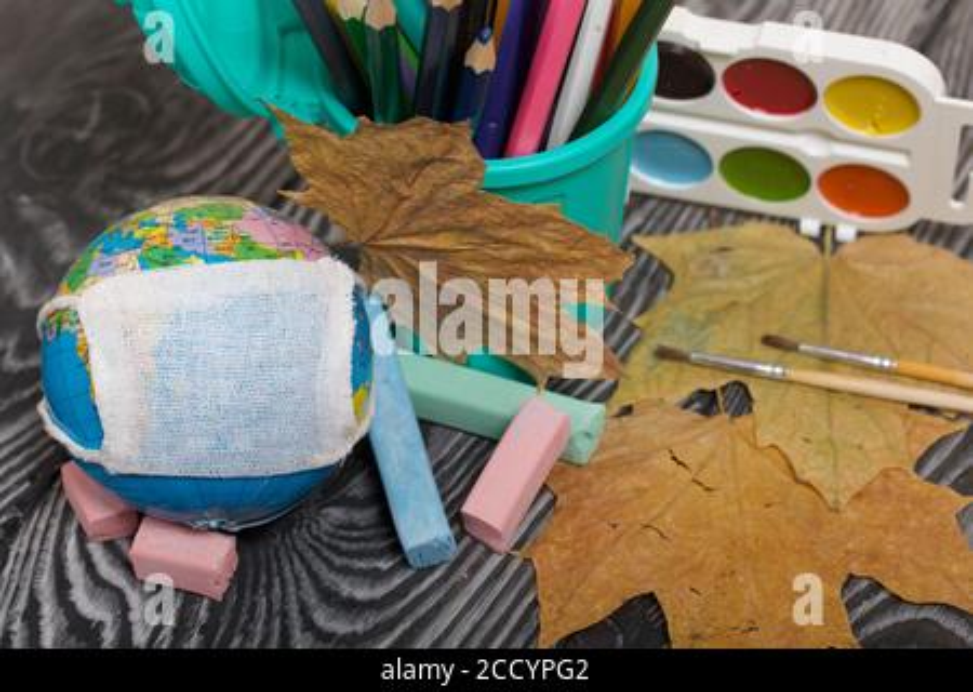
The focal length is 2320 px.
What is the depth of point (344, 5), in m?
0.51
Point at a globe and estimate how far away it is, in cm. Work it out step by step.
Pixel: (158, 254)
Edge pixels: (176, 202), (197, 526)
Size in pixels = √((197 − 176)² + (526 − 202)²) = 325 px
True size ≈ 7.2 cm
Depth = focal length × true size / size in pixels = 2320 × 7.2 / 325 = 51.4 cm
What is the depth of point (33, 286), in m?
0.60
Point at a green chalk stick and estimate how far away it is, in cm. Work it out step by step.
Pixel: (491, 403)
Edge pixels: (405, 379), (600, 433)
Size in pixels = √((600 − 405)² + (433 − 379)²) = 202 px
True size ≈ 4.9 cm
Depth = focal length × true size / size in pixels = 2320 × 4.9 / 202 = 56.3 cm
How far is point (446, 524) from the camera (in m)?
0.54
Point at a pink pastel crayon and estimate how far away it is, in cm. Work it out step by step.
Pixel: (515, 474)
Edge pixels: (481, 539), (552, 407)
Size in pixels = √((552 − 481)² + (539 − 407)²) = 150 px
True size ≈ 3.5 cm
Depth = focal length × true size / size in pixels = 2320 × 3.5 / 150 = 54.1 cm
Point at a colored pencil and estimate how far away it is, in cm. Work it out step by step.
Pixel: (476, 78)
Edge pixels: (463, 120), (489, 29)
Size in pixels = √((489 − 463)² + (120 − 29)²) = 95 px
True size ≈ 2.1 cm
Depth = focal length × true size / size in pixels = 2320 × 2.1 / 95 = 51.3 cm
